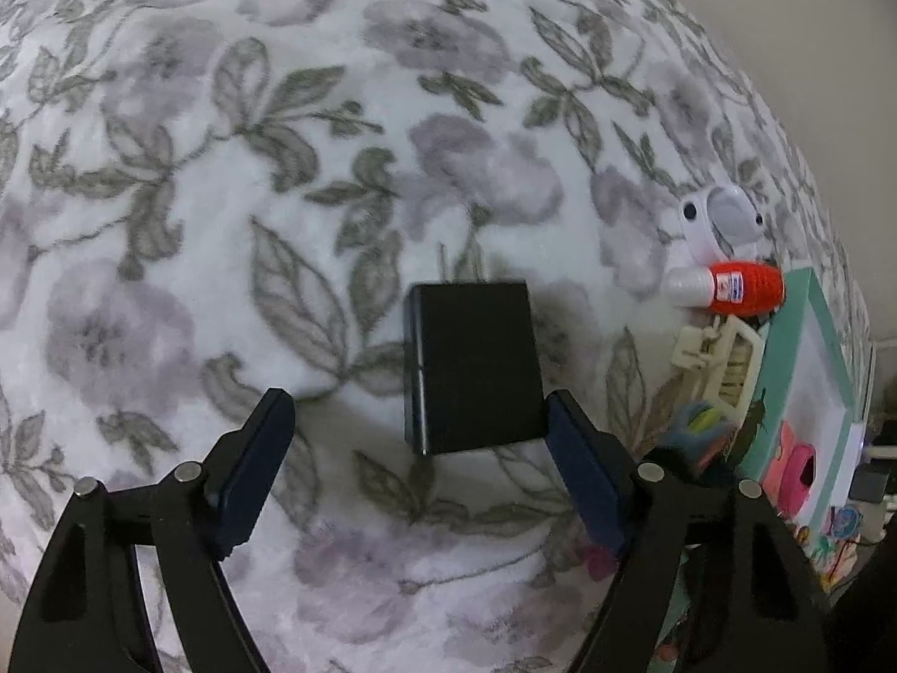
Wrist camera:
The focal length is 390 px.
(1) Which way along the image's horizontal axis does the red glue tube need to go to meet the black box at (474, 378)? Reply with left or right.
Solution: left
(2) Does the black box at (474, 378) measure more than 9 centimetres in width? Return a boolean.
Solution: false
